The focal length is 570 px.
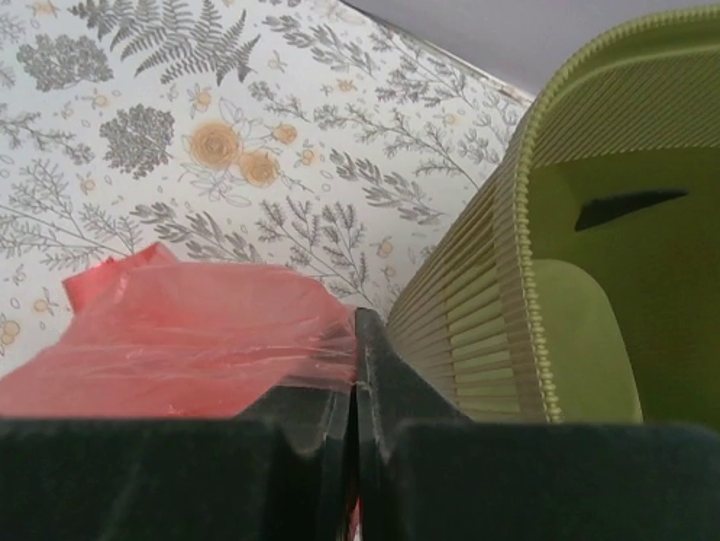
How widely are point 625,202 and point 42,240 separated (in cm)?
40.8

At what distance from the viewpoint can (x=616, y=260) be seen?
17.21 inches

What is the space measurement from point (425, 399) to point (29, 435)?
0.06m

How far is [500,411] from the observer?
0.19 m

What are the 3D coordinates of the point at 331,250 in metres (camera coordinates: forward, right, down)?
(0.454, -0.023, -0.016)

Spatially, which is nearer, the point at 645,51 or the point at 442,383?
the point at 645,51

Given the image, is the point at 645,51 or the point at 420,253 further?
the point at 420,253

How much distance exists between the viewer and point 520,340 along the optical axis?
15.3 cm

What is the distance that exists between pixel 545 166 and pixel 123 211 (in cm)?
31.8

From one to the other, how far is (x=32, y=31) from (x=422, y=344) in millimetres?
412

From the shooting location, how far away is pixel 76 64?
0.46 meters

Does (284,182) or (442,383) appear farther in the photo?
(284,182)

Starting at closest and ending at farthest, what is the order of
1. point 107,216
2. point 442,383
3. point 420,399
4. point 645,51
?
point 420,399, point 645,51, point 442,383, point 107,216

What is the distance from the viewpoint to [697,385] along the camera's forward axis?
15.95 inches

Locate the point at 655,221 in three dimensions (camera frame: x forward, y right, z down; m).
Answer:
(0.369, 0.193, -0.032)

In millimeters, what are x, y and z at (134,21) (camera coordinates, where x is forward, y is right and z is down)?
(471, -191, -211)

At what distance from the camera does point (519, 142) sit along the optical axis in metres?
0.16

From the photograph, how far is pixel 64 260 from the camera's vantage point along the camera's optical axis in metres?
0.42

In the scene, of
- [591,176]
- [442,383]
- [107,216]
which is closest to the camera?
[442,383]

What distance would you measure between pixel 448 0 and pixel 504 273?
393 mm

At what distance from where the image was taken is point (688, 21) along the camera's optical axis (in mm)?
181

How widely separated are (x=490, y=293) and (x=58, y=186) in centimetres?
37.2

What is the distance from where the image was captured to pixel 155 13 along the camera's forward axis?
476 mm
